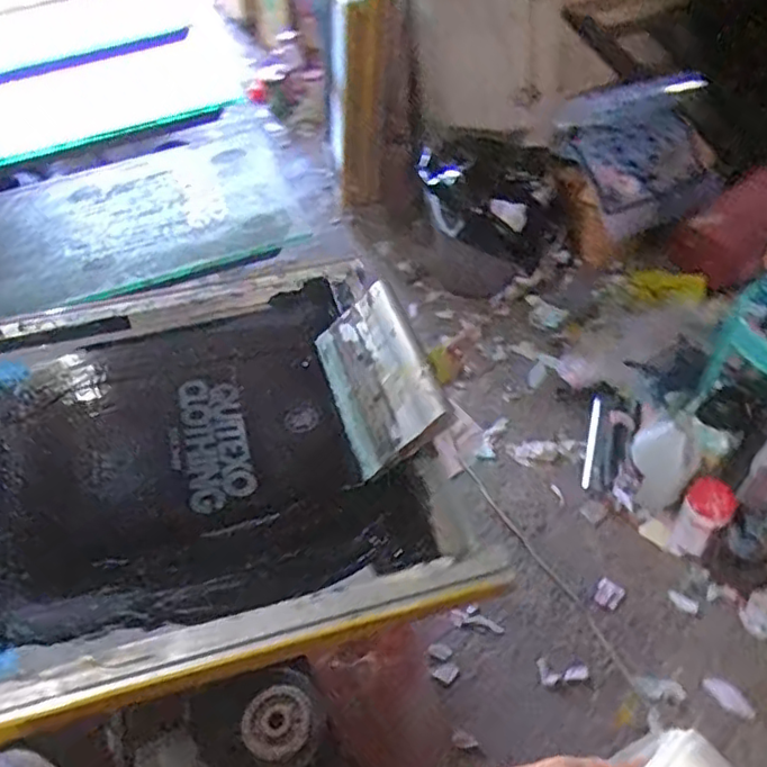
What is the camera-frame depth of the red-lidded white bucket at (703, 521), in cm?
152.5
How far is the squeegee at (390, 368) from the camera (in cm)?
79.4
